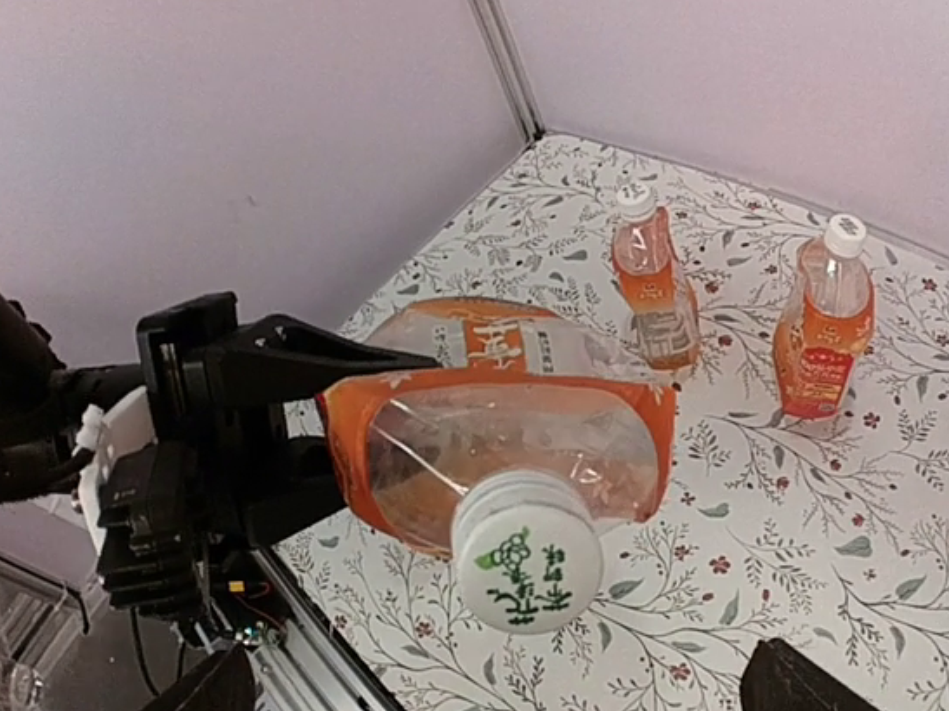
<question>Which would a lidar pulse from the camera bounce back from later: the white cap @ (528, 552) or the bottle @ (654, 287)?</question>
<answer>The bottle.</answer>
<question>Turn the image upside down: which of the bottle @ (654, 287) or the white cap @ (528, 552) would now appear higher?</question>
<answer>The white cap.</answer>
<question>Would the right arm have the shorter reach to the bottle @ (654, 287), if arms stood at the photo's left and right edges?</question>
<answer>Yes.</answer>
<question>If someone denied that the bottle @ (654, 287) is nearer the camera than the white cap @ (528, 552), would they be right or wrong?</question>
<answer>Right.</answer>
